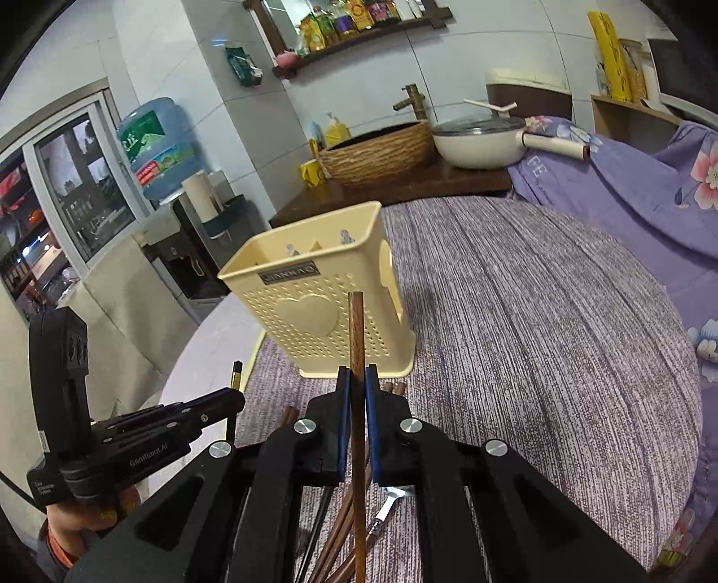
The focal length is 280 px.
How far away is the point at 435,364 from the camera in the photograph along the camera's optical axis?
0.263 m

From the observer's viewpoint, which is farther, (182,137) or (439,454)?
(182,137)

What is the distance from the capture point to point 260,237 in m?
0.265

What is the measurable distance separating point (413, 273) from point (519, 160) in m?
0.515

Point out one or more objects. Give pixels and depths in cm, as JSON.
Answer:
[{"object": "brown wooden chopstick", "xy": [356, 332], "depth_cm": 11.6}, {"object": "table", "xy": [539, 323], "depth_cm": 24.7}]

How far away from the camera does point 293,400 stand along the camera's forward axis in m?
0.288

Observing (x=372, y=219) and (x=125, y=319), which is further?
(x=125, y=319)

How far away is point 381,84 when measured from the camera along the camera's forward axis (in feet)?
2.778

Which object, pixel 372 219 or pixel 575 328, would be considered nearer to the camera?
pixel 372 219

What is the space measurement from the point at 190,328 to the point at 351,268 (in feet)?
3.952

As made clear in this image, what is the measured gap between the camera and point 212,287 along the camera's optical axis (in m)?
0.968

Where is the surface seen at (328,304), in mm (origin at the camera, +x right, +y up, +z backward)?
(-24, -2, -215)

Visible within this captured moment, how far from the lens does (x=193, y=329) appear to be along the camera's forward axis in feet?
3.674

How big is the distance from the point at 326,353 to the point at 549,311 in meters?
0.245

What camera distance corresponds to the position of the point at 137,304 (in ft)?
2.830

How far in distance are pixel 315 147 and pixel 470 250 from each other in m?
0.974

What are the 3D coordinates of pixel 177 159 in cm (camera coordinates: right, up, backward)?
(-64.5, 51.0, -72.7)

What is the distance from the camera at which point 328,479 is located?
6.3 cm
